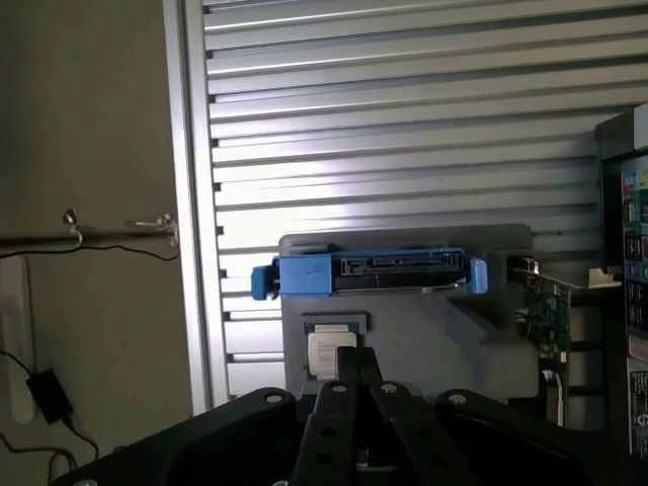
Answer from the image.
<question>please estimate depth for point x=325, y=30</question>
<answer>35 cm</answer>
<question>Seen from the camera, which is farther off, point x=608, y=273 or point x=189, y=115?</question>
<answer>point x=189, y=115</answer>
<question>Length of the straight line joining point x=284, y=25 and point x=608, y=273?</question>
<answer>31 cm</answer>
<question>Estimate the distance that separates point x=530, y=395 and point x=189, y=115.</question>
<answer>35 cm</answer>
